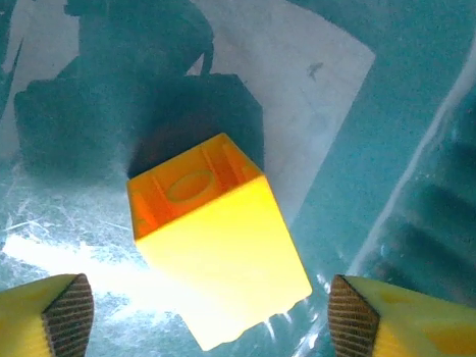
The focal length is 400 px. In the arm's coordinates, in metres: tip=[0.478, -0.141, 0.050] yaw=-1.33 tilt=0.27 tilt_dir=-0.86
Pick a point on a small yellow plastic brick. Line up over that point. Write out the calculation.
Small yellow plastic brick: at (208, 223)
Spot straight below the gripper: (210, 295)
Error right in the image ≈ 0.000 m
Error up in the image ≈ 0.020 m
Image right, in the arm's axes = (cos(yaw), sin(yaw)) = (cos(-1.33), sin(-1.33)) = (0.238, -0.971)
Image up, in the arm's axes = (-sin(yaw), cos(yaw)) = (0.971, 0.238)
Move = error right × image right + error up × image up = 0.000 × (0.238, -0.971) + 0.020 × (0.971, 0.238) = (0.019, 0.005) m
Target = tip + move = (0.478, -0.141) + (0.019, 0.005) = (0.497, -0.136) m
Length of the move = √(0.019² + 0.005²) = 0.01965 m
Lined up already (within 0.02 m)? 0.01965 < 0.02, so yes
